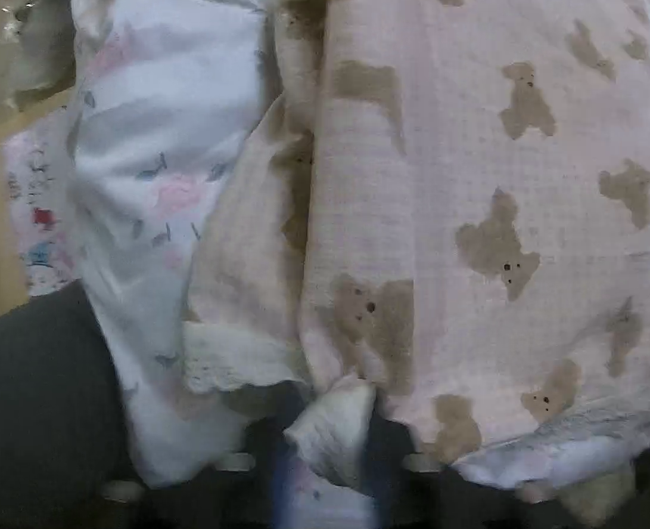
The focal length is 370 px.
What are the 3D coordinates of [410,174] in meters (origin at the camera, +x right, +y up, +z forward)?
(0.032, 0.035, 0.135)

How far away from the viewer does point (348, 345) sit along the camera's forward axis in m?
0.122

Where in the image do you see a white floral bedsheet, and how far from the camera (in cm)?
[156,113], 12.9 cm

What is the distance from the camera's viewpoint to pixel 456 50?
0.147m

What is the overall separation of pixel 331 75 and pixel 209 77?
5.0 cm

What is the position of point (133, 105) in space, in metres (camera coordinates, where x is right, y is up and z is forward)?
(-0.078, 0.067, 0.126)

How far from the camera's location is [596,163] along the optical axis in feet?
0.510

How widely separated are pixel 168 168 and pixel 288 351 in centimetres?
8.5

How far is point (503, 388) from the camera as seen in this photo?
5.96 inches

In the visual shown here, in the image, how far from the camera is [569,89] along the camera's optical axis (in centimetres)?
15.7

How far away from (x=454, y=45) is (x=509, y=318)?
0.132m

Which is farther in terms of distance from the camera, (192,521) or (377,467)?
(377,467)

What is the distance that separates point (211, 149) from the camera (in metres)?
0.136

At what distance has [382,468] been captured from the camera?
8.0 centimetres

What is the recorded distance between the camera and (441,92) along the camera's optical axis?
0.468 ft

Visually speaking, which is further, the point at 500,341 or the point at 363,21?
the point at 500,341

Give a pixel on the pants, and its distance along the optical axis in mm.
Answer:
[333,430], 102 mm

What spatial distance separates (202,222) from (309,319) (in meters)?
0.057

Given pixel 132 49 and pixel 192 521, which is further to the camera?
pixel 132 49
